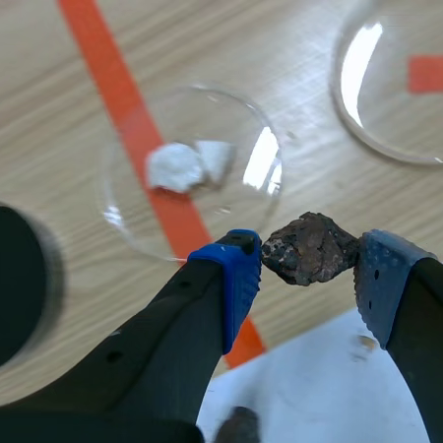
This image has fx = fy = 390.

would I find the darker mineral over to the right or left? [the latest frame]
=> Right.
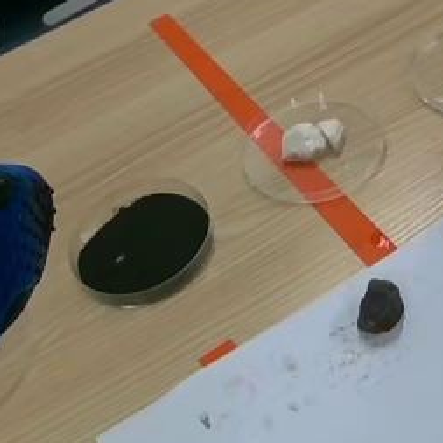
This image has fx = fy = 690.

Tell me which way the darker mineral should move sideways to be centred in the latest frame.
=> Left.
